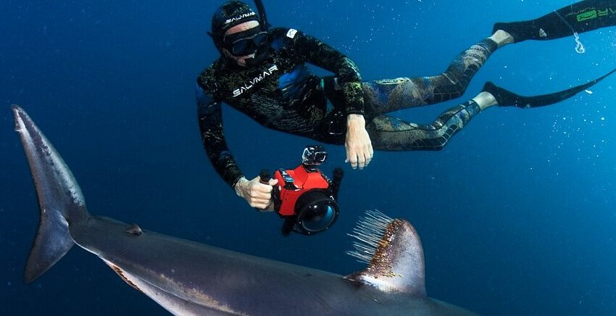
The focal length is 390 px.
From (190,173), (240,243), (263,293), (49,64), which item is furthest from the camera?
(49,64)

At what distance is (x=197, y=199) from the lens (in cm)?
1352

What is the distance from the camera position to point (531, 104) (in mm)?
6621

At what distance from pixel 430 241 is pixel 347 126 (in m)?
11.0

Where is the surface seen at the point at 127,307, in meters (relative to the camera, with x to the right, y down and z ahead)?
(-5.02, 4.16, 10.72)

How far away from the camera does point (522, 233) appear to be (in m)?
17.1

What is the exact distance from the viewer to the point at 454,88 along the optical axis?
5480 mm

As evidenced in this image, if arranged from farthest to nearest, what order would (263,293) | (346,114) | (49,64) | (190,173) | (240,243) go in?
(49,64) → (190,173) → (240,243) → (346,114) → (263,293)

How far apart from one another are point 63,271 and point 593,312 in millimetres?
20053

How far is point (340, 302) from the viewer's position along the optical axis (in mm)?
2094

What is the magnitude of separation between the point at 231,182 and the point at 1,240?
13579 millimetres

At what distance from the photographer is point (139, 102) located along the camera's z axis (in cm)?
1677

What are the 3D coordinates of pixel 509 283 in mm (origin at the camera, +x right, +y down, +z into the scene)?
(7322, 4552, 14055)

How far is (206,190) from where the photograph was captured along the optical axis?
1389 cm

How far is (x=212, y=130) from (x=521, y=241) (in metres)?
16.4

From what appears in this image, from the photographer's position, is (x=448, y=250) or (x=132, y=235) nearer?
(x=132, y=235)

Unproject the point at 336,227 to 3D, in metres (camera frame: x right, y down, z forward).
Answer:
(0.92, 2.25, 12.41)

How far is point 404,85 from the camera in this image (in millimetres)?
5262

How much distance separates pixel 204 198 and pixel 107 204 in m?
3.76

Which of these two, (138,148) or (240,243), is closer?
(240,243)

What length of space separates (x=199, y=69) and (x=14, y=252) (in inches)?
375

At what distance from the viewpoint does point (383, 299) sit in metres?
2.16

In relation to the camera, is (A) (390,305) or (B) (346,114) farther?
(B) (346,114)
